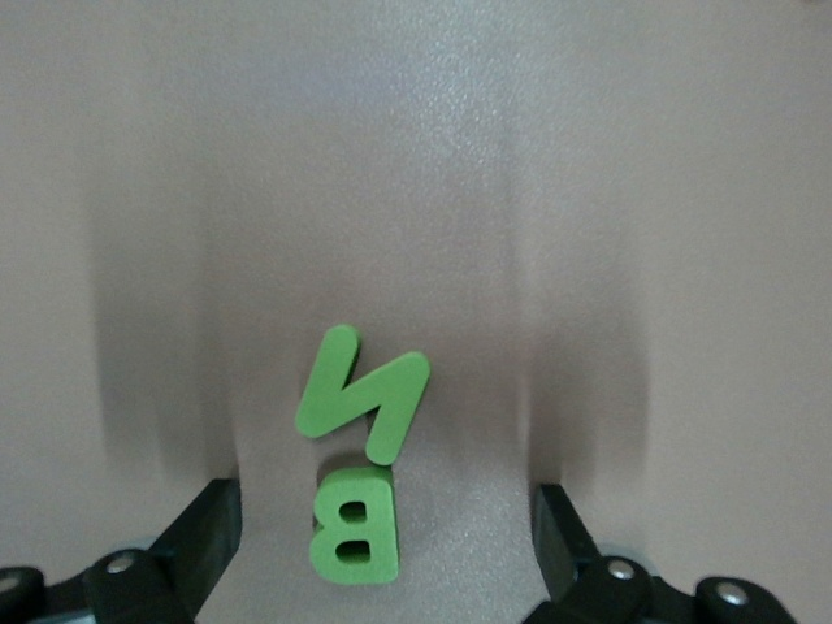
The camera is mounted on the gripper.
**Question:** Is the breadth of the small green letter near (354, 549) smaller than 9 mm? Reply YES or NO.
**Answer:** NO

